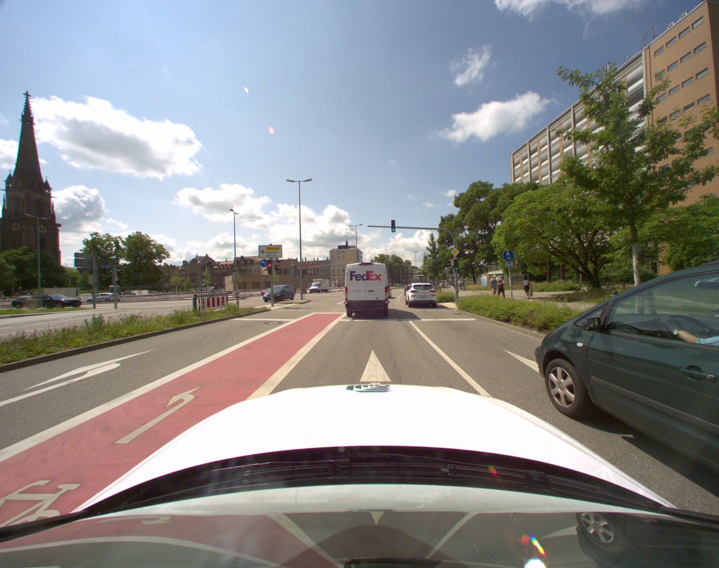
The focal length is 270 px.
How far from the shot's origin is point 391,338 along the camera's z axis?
763cm

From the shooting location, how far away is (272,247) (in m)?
19.8

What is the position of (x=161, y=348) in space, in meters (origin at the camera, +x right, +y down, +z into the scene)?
(-4.92, 1.58, 6.51)

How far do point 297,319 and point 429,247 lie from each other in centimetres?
1846

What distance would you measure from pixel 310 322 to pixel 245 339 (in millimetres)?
3391

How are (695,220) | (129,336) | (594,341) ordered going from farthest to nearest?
(695,220) → (129,336) → (594,341)

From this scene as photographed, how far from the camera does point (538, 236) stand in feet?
52.0

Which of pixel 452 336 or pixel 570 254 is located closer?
pixel 452 336

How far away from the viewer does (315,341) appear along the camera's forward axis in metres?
7.27

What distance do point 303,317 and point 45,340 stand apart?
26.0 feet

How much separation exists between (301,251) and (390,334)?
21503 mm

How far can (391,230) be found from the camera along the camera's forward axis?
18.7m

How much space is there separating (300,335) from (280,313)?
7.36 m

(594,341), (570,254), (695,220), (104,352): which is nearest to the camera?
(594,341)

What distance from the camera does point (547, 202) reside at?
699 cm

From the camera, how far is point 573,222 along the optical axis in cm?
628

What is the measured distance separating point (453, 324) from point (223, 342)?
296 inches

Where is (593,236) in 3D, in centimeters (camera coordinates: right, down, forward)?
(1455, -288, 1712)

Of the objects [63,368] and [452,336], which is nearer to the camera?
[63,368]

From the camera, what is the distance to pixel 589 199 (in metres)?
6.22

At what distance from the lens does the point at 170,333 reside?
8.59 metres

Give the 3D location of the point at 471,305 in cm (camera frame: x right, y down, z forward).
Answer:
(522, 109, 1308)

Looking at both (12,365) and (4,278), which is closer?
(12,365)
